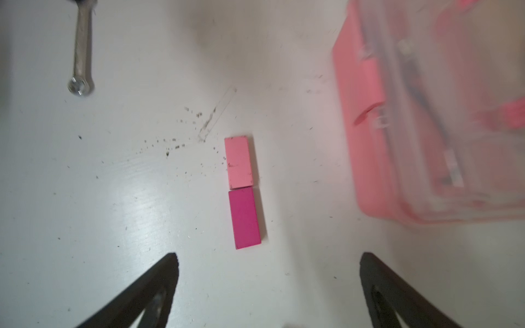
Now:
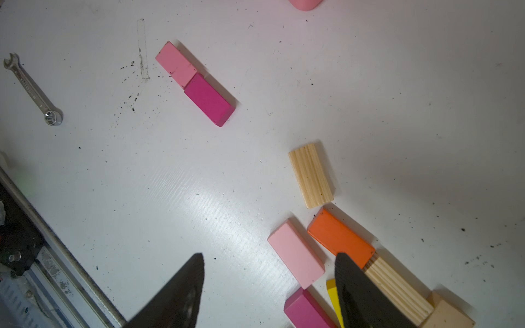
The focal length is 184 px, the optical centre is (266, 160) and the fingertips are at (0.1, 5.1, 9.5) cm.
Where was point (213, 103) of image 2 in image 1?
[247, 227]
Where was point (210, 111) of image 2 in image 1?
[238, 231]
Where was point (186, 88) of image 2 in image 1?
[233, 191]
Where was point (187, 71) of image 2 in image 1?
[244, 177]
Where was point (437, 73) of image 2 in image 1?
out of view
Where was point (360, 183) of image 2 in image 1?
out of view
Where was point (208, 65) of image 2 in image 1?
[262, 180]
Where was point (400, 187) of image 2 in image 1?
out of view
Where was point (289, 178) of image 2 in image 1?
out of view
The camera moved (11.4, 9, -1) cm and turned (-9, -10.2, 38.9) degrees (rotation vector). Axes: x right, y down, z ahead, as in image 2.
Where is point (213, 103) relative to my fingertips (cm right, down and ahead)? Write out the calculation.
Same point in image 1: (247, 227)
Lens distortion: small
With the camera's turn undone = (247, 227) rotated by (9, 10.2, -38.9) degrees = (313, 185)
Parallax in x = 313 − 213 = 100 px
Pixels from centre = 313 − 266 = 47 px
Depth = (focal length × move right − pixels from centre × move ahead) ÷ parallax = (184 × 11.4 − 47 × (-1)) ÷ 100 = (2097.6 − (-47)) ÷ 100 = 2144.6 ÷ 100 = 21.4 cm
Right of the camera ≈ -6.2 cm
Down from the camera ≈ -6.3 cm
From the fingertips = (right, down, depth) − fingertips = (-6.2, -6.3, 21.4) − (0.1, 5.1, 9.5) = (-6.3, -11.4, 11.9) cm
Between the fingers? no
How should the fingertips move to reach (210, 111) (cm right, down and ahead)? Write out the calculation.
Same point in image 1: (238, 231)
Lens distortion: small
With the camera's turn undone = (238, 231) rotated by (9, 10.2, -38.9) degrees = (309, 193)
Parallax in x = 309 − 210 = 99 px
Pixels from centre = 309 − 266 = 43 px
Depth = (focal length × move right − pixels from centre × move ahead) ÷ parallax = (184 × 11.4 − 43 × (-1)) ÷ 99 = (2097.6 − (-43)) ÷ 99 = 2140.6 ÷ 99 = 21.6 cm
Right of the camera ≈ -6.6 cm
Down from the camera ≈ -5.4 cm
From the fingertips = (right, down, depth) − fingertips = (-6.6, -5.4, 21.6) − (0.1, 5.1, 9.5) = (-6.7, -10.5, 12.1) cm
Between the fingers? no
